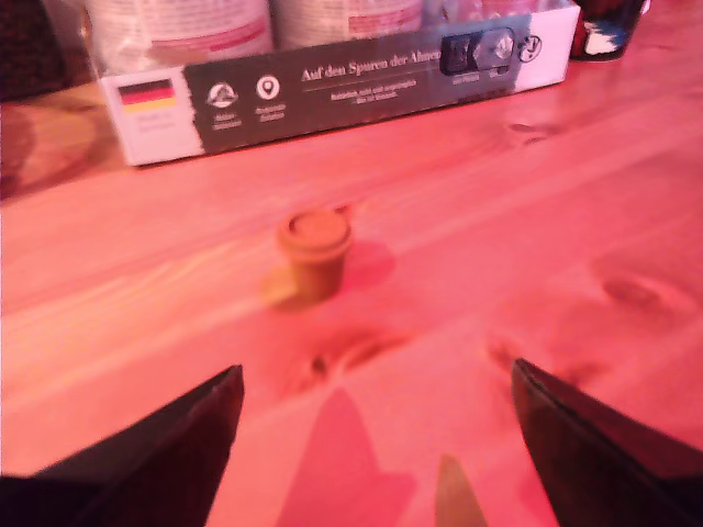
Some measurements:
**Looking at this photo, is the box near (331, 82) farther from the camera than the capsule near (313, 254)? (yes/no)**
Yes

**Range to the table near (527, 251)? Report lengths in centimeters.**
22.8 centimeters

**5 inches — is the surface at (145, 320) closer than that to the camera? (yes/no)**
No

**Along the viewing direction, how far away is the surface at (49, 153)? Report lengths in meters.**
0.299 meters

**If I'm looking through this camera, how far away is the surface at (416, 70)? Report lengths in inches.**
12.3 inches

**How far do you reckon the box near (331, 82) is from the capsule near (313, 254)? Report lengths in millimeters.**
152 millimeters

